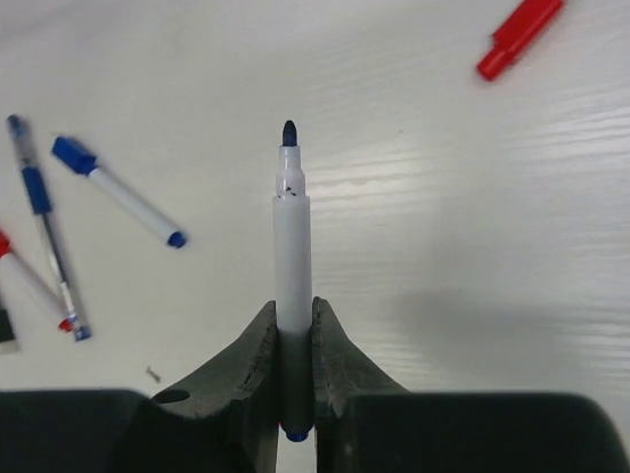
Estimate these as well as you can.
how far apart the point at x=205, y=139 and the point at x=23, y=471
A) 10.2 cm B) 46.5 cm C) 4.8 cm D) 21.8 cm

D

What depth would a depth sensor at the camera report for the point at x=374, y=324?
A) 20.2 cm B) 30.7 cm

A

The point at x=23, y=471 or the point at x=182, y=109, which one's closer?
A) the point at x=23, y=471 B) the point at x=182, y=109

A

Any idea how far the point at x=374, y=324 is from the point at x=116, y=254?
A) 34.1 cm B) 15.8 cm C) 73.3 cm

B

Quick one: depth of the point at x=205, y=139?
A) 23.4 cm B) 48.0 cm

A

